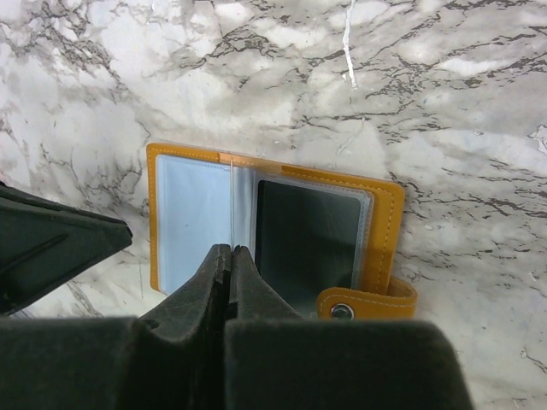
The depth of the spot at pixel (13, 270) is 194 millimetres.
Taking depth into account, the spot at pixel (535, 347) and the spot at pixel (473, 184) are 64 millimetres apart.
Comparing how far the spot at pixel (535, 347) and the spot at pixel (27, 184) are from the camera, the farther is the spot at pixel (27, 184).
